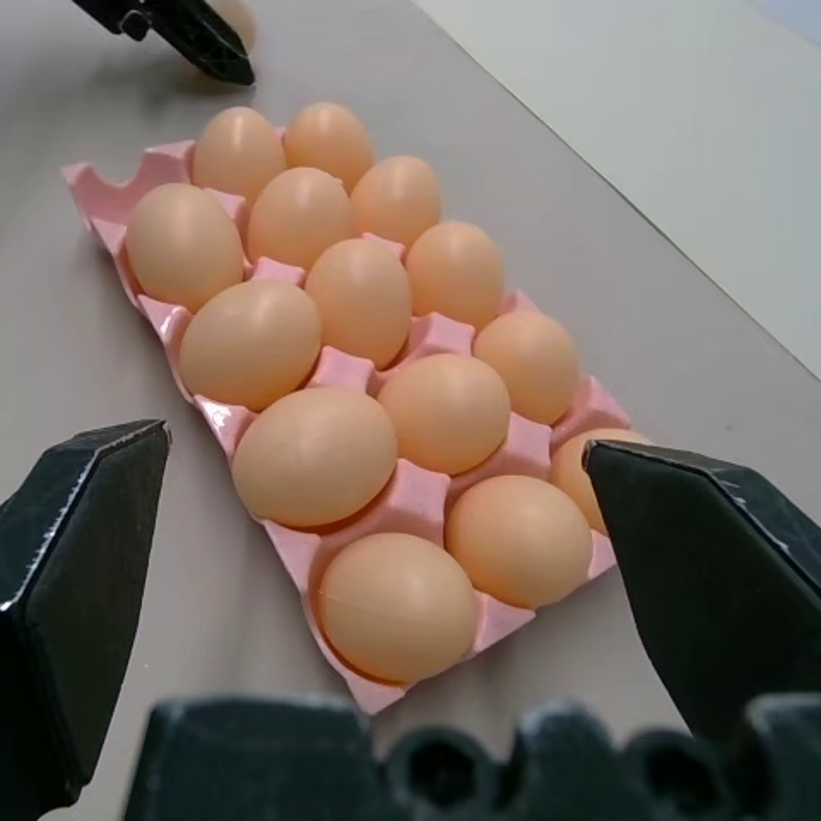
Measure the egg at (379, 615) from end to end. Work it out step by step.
True size ~ 3.9 cm
Edges: (329, 640), (464, 573)
Size in pixels = sqrt((464 - 329)**2 + (640 - 573)**2) = 151 px
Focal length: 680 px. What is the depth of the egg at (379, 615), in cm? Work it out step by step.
Depth = focal length * true size / size in pixels = 680 * 3.9 / 151 = 17.6 cm
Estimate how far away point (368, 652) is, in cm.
17.0
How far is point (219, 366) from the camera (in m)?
0.205
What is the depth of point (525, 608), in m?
0.190
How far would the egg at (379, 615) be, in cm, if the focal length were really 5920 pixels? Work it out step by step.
Depth = focal length * true size / size in pixels = 5920 * 3.9 / 151 = 152.9 cm
